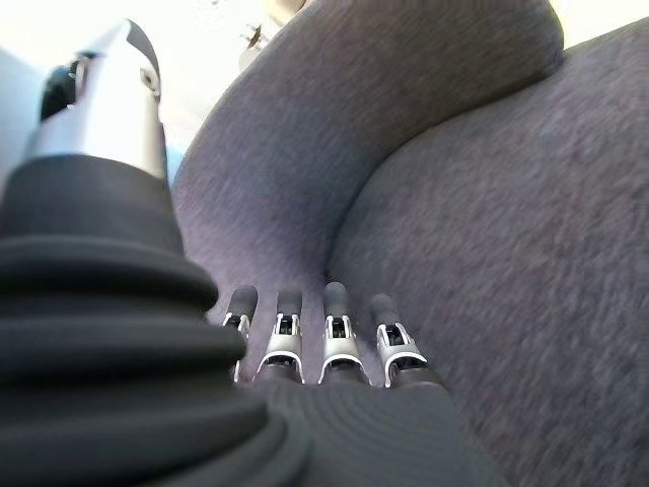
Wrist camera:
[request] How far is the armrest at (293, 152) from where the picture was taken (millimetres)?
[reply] 630 millimeters
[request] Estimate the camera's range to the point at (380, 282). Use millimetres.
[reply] 441 millimeters
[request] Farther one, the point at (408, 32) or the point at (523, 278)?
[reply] the point at (408, 32)
